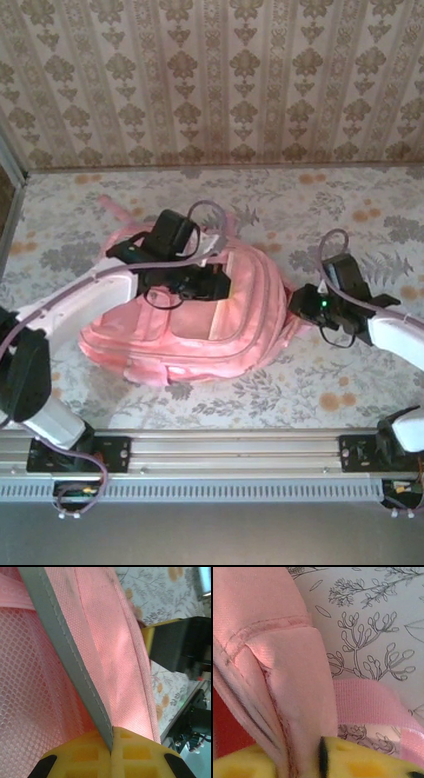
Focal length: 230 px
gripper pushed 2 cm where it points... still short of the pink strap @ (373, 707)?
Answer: yep
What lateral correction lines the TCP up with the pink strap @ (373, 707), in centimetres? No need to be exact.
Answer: Maybe 4 cm to the right.
